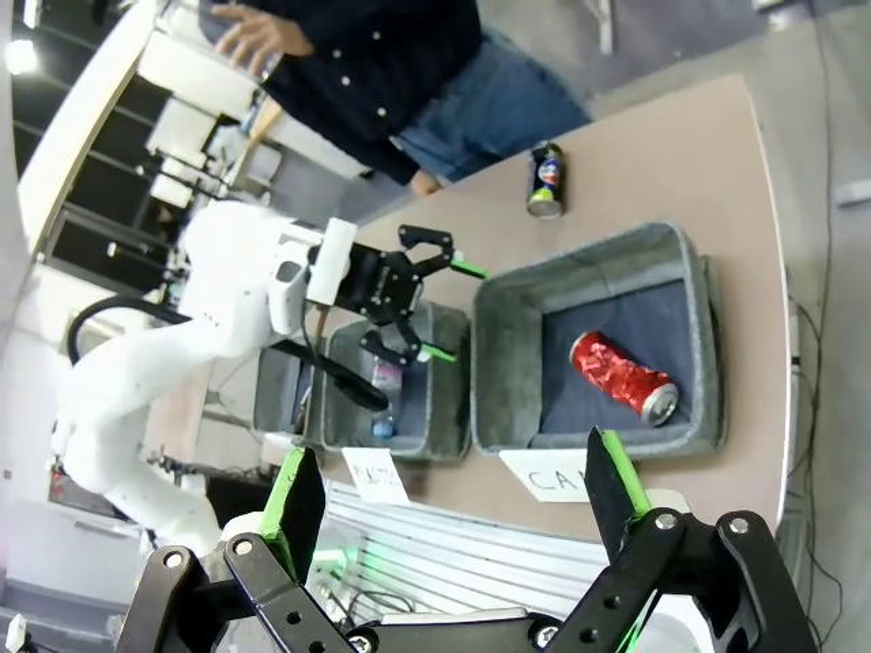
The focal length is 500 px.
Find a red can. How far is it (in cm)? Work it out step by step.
Position in the image: (606, 366)
Edge pixels: (610, 395), (634, 362)
Apparent span = √((634 - 610)² + (395 - 362)²) = 41 px
Actual span ≈ 4.4 cm
Distance from the camera = focal length · actual span / apparent span = 500 · 4.4 / 41 = 53.7 cm
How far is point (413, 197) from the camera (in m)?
2.807
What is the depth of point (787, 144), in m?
1.236
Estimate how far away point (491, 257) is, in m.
0.794
